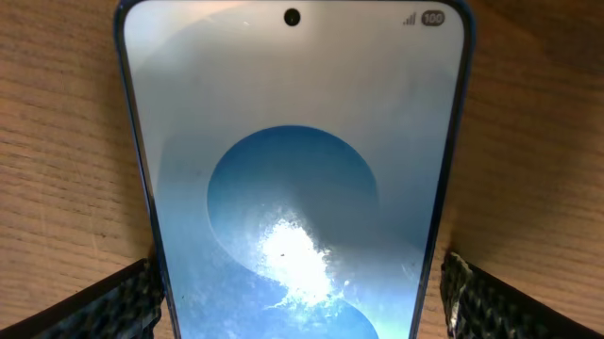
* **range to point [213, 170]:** 75 mm
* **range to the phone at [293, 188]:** 76 mm
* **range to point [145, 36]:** 65 mm
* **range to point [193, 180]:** 76 mm
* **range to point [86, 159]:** 81 mm
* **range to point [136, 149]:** 80 mm
